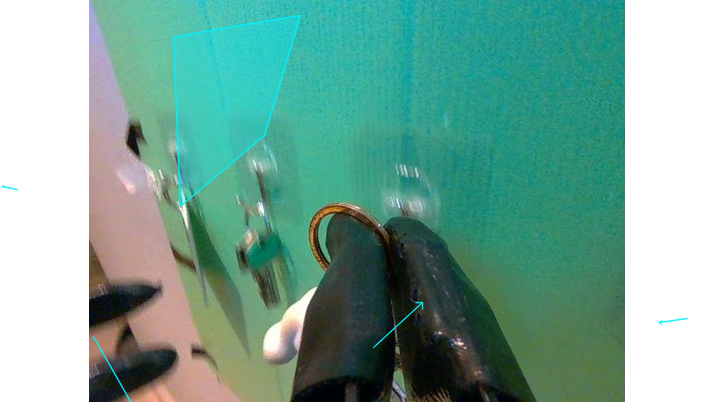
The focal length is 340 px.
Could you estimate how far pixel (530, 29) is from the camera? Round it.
approx. 0.08 m
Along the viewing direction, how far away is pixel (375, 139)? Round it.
approx. 0.12 m
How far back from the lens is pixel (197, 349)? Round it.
approx. 0.42 m
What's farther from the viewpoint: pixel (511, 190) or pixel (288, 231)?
pixel (288, 231)
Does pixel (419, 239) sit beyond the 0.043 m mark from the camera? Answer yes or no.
yes
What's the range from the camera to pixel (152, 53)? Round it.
approx. 0.22 m
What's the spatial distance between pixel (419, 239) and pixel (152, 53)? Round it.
approx. 0.23 m
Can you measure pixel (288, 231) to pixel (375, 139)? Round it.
approx. 0.08 m
